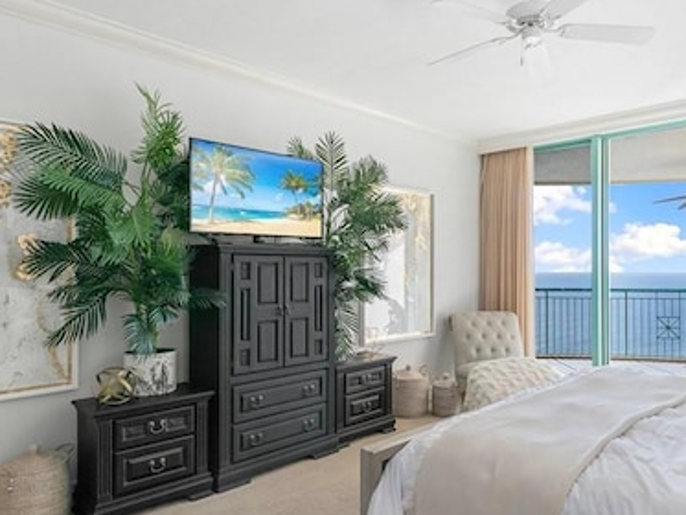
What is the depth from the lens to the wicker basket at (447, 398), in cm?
486.7
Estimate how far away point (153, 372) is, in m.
3.057
